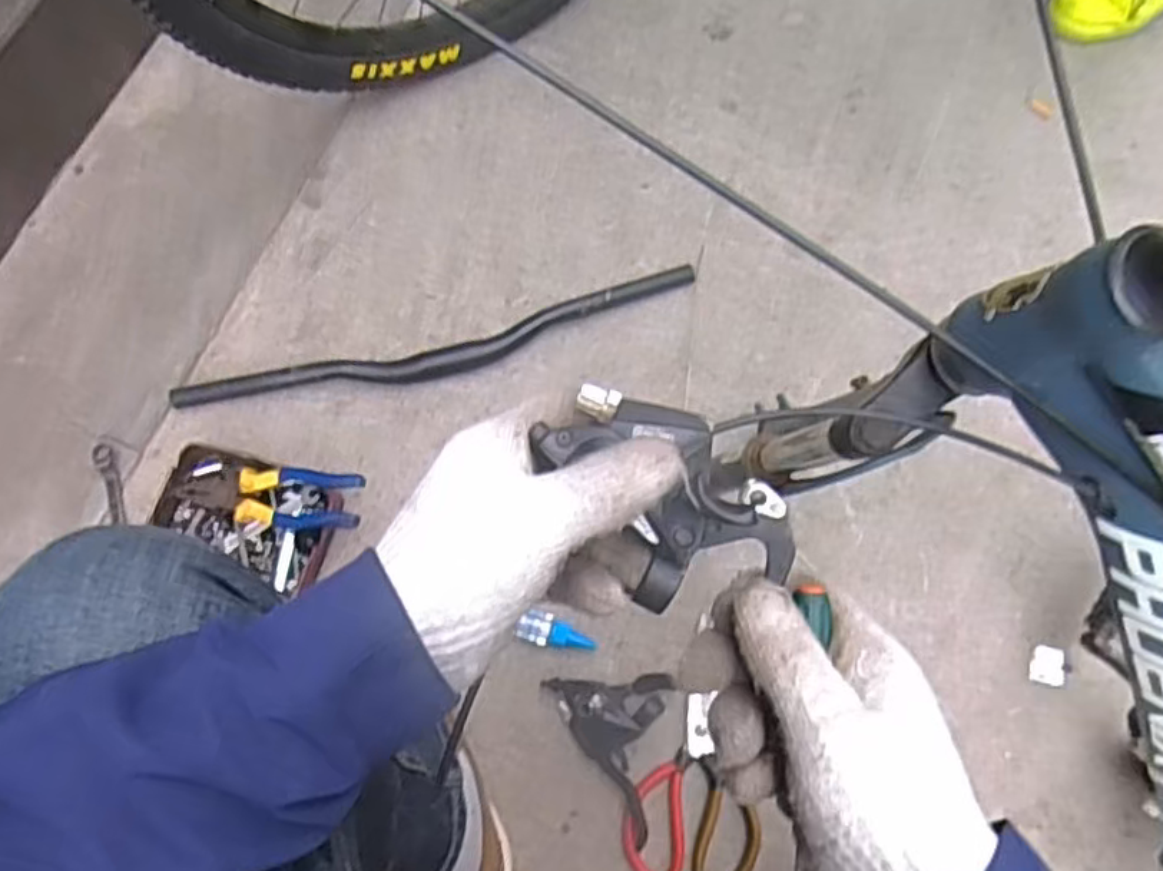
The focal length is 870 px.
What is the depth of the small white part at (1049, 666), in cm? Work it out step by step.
Endpoints: (1047, 645), (1047, 686)
Physical size ≈ 4.0 cm
Size in pixels = 686 − 645 = 41 px
Depth = focal length × physical size / size in pixels = 870 × 4.0 / 41 = 84.9 cm
